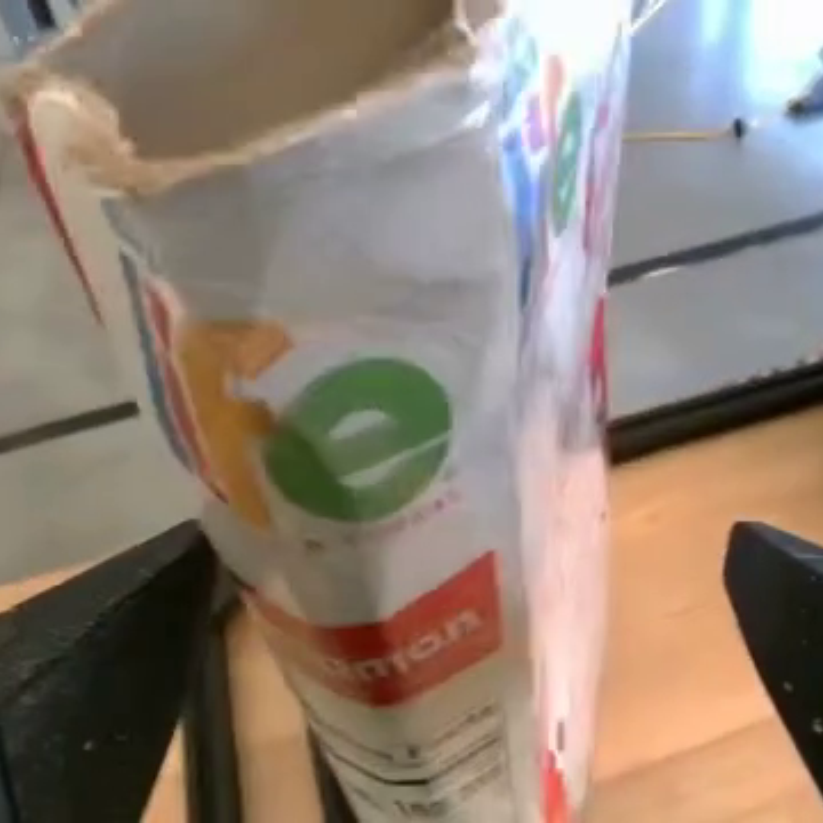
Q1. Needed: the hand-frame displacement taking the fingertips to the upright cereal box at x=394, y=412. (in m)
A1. 0.011 metres left; 0.029 metres up; 0.021 metres back

